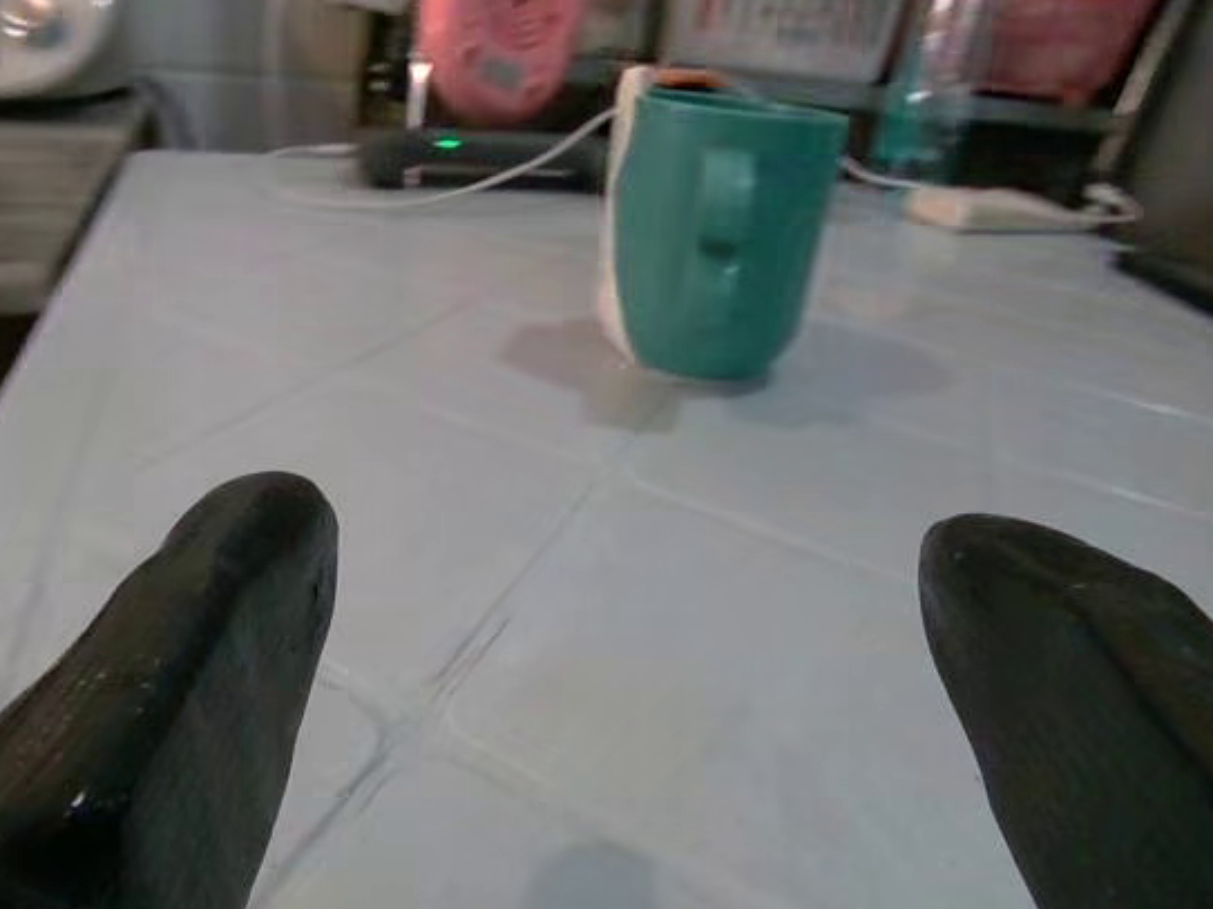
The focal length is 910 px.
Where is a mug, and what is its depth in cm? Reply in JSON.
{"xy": [720, 226], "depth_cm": 27.3}
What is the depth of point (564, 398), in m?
0.306
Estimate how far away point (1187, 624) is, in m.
0.071
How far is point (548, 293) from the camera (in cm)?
39.9
